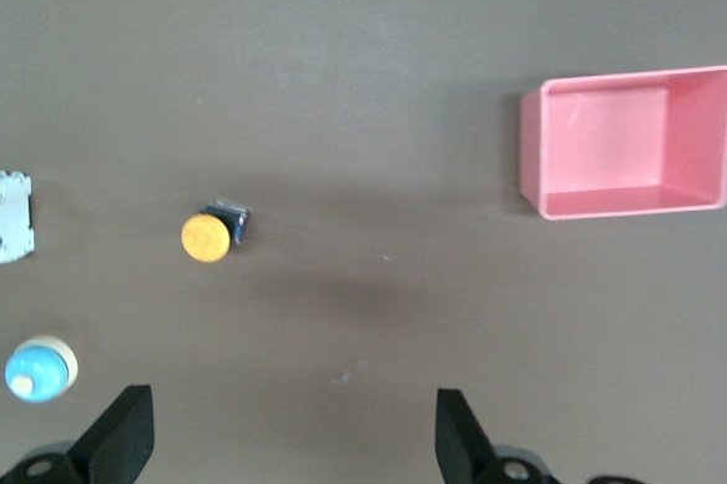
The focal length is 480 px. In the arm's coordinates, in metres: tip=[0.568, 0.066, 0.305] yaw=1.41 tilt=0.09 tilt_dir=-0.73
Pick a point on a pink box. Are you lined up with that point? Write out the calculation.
Pink box: pixel (620, 142)
Where the gripper would land: (331, 227)
Gap right in the picture ≈ 0.264 m
Gap up in the picture ≈ 0.078 m
Picture right, in the arm's axes = (cos(yaw), sin(yaw)) = (cos(1.41), sin(1.41)) = (0.160, 0.987)
Picture up, in the arm's axes = (-sin(yaw), cos(yaw)) = (-0.987, 0.160)
Move = gap right × picture right + gap up × picture up = 0.264 × (0.160, 0.987) + 0.078 × (-0.987, 0.160) = (-0.035, 0.273) m
Goal = tip + move = (0.568, 0.066) + (-0.035, 0.273) = (0.533, 0.339) m
Distance to move = √((-0.035)² + 0.273²) = 0.275 m
Lined up (within 0.02 m)? 0.275 ≥ 0.02, so no
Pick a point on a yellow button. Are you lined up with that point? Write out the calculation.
Yellow button: pixel (205, 235)
Where the gripper would land: (331, 227)
Gap right in the picture ≈ -0.101 m
Gap up in the picture ≈ 0.008 m
Picture right, in the arm's axes = (cos(yaw), sin(yaw)) = (cos(1.41), sin(1.41)) = (0.160, 0.987)
Picture up, in the arm's axes = (-sin(yaw), cos(yaw)) = (-0.987, 0.160)
Move = gap right × picture right + gap up × picture up = -0.101 × (0.160, 0.987) + 0.008 × (-0.987, 0.160) = (-0.024, -0.098) m
Goal = tip + move = (0.568, 0.066) + (-0.024, -0.098) = (0.544, -0.032) m
Distance to move = √((-0.024)² + (-0.098)²) = 0.101 m
Lined up (within 0.02 m)? 0.101 ≥ 0.02, so no
